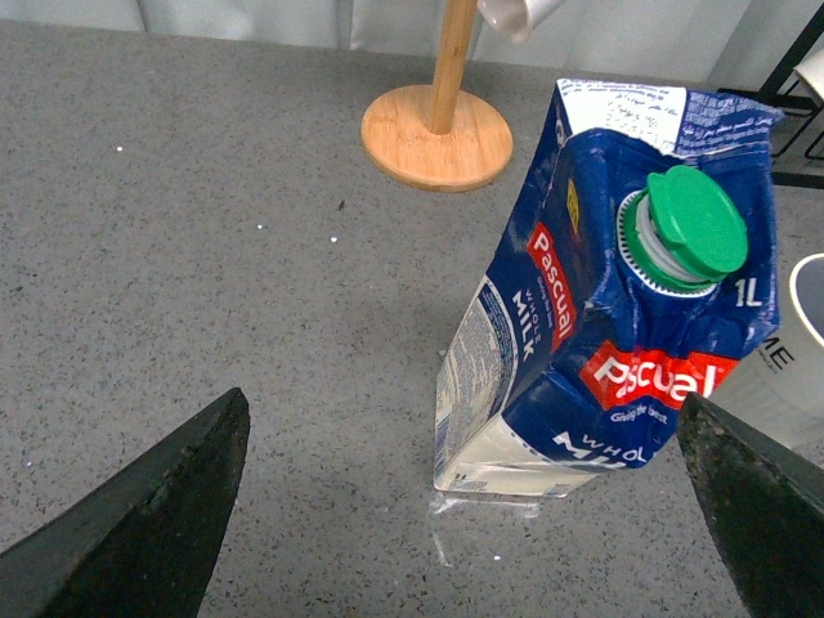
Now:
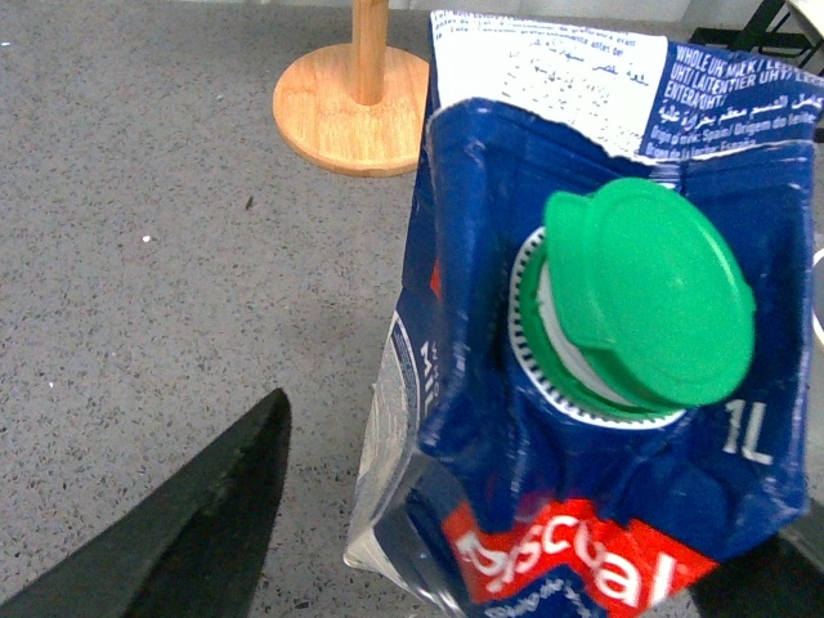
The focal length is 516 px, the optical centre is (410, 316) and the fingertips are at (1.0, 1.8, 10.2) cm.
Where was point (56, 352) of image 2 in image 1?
[191, 305]
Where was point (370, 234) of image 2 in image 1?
[438, 236]
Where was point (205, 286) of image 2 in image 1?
[306, 266]
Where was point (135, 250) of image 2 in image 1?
[251, 234]
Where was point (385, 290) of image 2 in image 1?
[450, 280]
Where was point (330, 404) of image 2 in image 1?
[405, 363]
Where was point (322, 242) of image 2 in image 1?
[400, 239]
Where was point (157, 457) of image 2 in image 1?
[270, 389]
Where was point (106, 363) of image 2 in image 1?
[229, 317]
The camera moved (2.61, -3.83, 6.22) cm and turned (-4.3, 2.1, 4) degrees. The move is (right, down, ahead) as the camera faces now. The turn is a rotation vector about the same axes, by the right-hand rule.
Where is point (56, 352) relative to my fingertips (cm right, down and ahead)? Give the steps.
Match in image 1: (191, 305)
Lens distortion: small
Without the rotation = (191, 305) rotated by (4.3, -2.1, -4) degrees = (166, 282)
Shift in x = 166 − 56 = 110 px
Pixels from centre = 166 − 410 = -244 px
Depth = (focal length × move right − pixels from centre × move ahead) ÷ shift = (516 × 2.61 − (-244) × 6.22) ÷ 110 = (1346.76 − (-1517.68)) ÷ 110 = 2864.44 ÷ 110 = 26.0 cm
Right of the camera ≈ -18.1 cm
Down from the camera ≈ 1.8 cm
From the fingertips = (right, down, depth) − fingertips = (-18.1, 1.8, 26.0) − (1.0, 1.8, 10.2) = (-19.1, 0.0, 15.8) cm
Is that point where the fingertips would close? no
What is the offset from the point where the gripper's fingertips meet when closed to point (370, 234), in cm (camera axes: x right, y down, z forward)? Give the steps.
Match in image 1: (438, 236)
Lens distortion: small
Without the rotation = (438, 236) rotated by (4.3, -2.1, -4) degrees = (412, 195)
Shift in x = 412 − 370 = 42 px
Pixels from centre = 412 − 410 = 2 px
Depth = (focal length × move right − pixels from centre × move ahead) ÷ shift = (516 × 2.61 − 2 × 6.22) ÷ 42 = (1346.76 − 12.44) ÷ 42 = 1334.32 ÷ 42 = 31.8 cm
Right of the camera = (x − centre x) × depth ÷ focal length = (370 − 410) × 31.8 ÷ 516 = -2.5 cm
Down from the camera = (y − centre y) × depth ÷ focal length = (234 − 316) × 31.8 ÷ 516 = -5.1 cm
From the fingertips = (right, down, depth) − fingertips = (-2.5, -5.1, 31.8) − (1.0, 1.8, 10.2) = (-3.5, -6.9, 21.6) cm
Is that point where the fingertips would close? no
